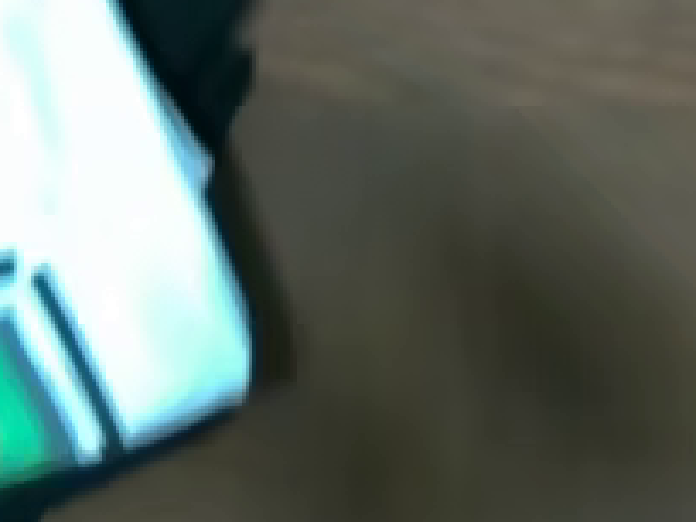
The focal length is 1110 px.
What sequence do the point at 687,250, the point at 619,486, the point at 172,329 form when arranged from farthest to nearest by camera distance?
1. the point at 687,250
2. the point at 619,486
3. the point at 172,329

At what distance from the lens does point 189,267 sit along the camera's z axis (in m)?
0.302

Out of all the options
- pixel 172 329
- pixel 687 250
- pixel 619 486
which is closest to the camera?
pixel 172 329

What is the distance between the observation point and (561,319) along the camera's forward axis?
1.188 ft

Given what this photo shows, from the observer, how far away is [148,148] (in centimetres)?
31.5

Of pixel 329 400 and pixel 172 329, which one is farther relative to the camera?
pixel 329 400

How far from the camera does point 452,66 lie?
16.28 inches

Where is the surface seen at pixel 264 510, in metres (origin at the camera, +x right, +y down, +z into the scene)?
(-0.024, 0.075, 0.341)

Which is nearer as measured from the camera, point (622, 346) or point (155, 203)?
point (155, 203)

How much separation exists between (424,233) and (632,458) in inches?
4.10

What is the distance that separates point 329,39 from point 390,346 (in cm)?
12.8

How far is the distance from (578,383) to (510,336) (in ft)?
0.090

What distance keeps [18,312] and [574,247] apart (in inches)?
7.10

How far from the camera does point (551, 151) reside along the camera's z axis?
39.3cm

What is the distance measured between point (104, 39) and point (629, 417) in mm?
193

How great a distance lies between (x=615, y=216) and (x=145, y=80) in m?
0.162

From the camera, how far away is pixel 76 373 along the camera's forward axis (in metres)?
0.289

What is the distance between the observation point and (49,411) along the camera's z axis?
286 millimetres

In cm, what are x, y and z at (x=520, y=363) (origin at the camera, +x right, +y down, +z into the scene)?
(5.7, 3.3, 35.6)

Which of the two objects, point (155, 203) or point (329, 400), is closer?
point (155, 203)

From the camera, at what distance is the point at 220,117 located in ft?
1.332

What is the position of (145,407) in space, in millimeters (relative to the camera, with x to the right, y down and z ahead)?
(-51, 38, 295)

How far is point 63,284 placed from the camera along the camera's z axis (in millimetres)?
293
